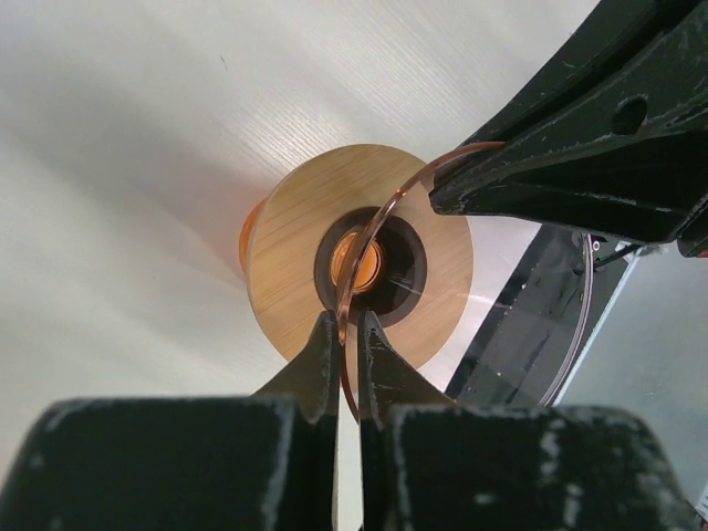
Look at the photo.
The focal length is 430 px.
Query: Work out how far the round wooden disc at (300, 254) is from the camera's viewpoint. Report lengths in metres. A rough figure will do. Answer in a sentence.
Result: The camera is 0.19 metres from the round wooden disc at (300, 254).
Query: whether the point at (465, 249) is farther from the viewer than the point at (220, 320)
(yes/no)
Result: No.
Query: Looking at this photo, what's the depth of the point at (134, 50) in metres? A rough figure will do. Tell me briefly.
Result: Roughly 0.28 metres from the viewpoint.
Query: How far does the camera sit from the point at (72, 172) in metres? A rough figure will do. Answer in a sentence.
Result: The depth is 0.27 metres.
